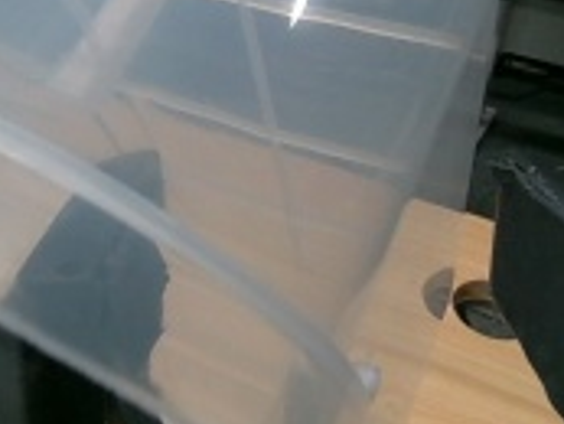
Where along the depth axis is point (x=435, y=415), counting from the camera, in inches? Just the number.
15
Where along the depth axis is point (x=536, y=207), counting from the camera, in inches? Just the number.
4
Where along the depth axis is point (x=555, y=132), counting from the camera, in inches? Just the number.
72
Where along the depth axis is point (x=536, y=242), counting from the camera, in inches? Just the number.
4
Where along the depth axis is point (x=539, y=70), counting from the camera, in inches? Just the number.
82
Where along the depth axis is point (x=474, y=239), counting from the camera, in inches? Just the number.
19
